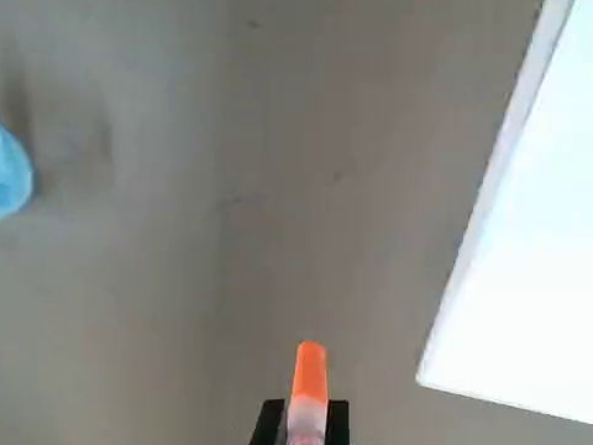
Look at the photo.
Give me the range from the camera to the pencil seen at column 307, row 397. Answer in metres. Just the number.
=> 0.155
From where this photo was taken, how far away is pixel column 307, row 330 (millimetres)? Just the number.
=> 380
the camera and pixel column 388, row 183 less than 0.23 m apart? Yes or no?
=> no
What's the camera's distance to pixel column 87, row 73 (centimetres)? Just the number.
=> 32.5
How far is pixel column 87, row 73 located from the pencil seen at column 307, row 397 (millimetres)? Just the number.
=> 267
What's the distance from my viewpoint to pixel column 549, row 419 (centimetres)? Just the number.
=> 36.6
